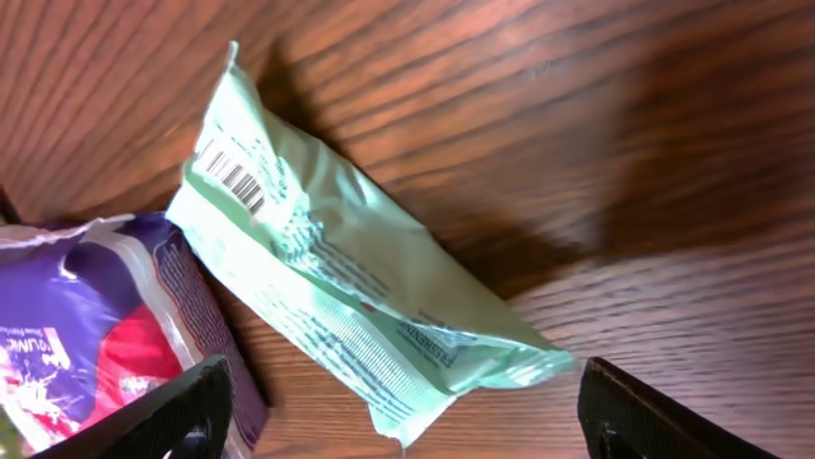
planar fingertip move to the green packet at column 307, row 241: left by 1.0 in / up by 0.8 in
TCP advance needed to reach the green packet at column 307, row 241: 1.1 in
